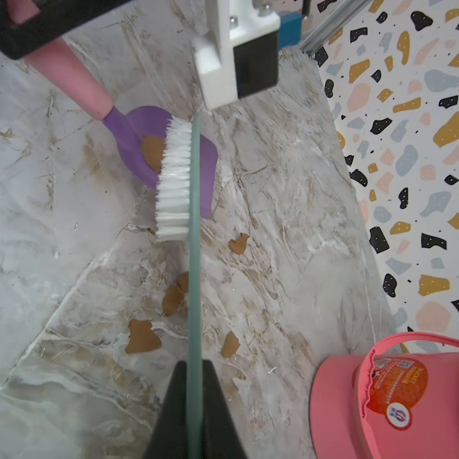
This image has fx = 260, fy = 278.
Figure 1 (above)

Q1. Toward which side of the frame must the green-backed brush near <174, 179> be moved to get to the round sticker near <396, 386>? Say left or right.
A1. right

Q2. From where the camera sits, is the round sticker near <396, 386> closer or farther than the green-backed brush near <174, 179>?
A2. farther

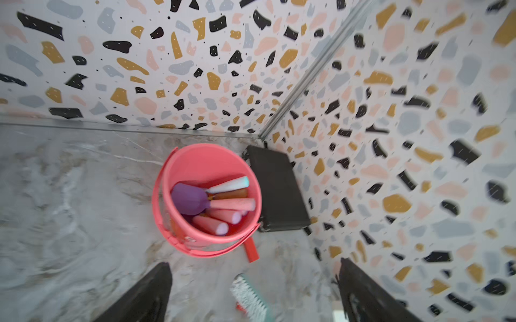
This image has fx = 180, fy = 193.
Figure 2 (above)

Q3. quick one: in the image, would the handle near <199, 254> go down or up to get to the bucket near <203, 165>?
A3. up

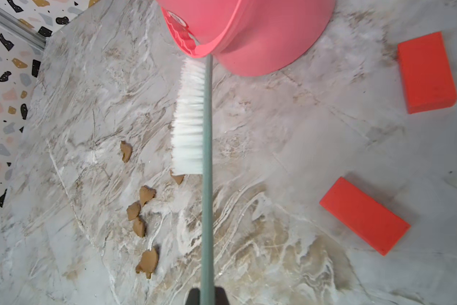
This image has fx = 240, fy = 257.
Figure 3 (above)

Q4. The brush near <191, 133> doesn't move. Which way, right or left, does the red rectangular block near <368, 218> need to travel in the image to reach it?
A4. left

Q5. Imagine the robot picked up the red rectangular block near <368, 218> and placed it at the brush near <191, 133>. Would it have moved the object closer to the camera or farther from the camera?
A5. closer

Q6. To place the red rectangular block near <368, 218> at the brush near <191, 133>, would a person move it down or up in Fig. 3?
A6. up

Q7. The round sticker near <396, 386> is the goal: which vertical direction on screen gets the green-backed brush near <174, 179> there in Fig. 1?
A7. down

